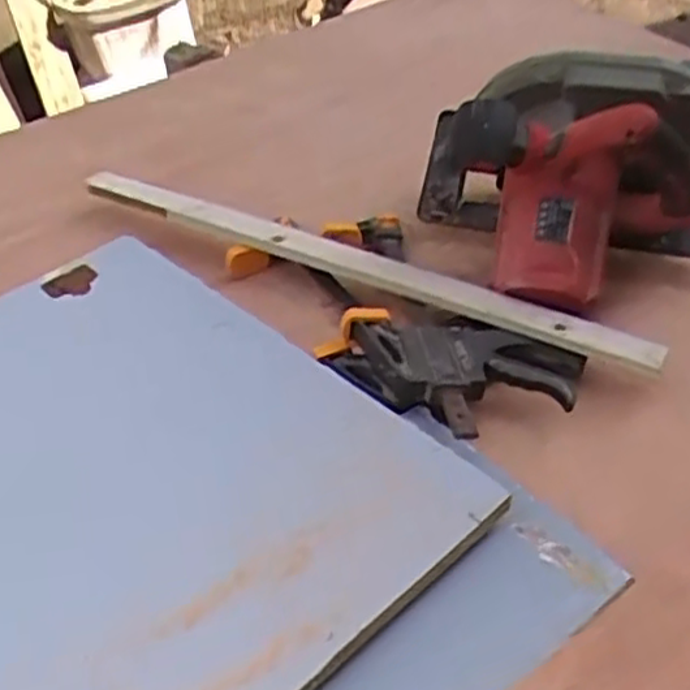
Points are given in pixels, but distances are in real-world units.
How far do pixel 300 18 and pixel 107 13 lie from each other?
1.655ft

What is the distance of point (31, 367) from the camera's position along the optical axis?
0.777 metres

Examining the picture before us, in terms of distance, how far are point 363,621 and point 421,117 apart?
2.182ft

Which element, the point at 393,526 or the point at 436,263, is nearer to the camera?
the point at 393,526

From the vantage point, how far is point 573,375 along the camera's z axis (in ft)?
2.313

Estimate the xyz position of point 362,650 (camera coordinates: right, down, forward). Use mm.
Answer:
(11, 191, 535)

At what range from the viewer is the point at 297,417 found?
0.816 metres

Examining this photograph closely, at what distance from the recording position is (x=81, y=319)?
0.782 metres

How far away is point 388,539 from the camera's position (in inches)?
22.35

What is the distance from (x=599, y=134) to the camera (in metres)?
0.696

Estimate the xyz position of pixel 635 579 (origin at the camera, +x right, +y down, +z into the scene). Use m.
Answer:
(0.185, 0.149, 0.544)

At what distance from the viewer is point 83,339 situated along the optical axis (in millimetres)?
782

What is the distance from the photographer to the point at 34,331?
0.774 metres

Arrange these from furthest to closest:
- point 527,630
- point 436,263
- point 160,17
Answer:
1. point 160,17
2. point 436,263
3. point 527,630

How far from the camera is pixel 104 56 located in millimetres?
1802

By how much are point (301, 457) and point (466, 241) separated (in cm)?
26.9

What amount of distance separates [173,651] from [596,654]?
0.254m

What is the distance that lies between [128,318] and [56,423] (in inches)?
4.76

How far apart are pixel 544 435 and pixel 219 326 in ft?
0.995

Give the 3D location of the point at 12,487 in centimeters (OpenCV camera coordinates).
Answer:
(-30.7, 13.2, 79.8)

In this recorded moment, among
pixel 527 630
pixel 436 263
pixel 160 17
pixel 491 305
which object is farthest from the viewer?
pixel 160 17

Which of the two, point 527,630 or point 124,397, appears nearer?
point 527,630
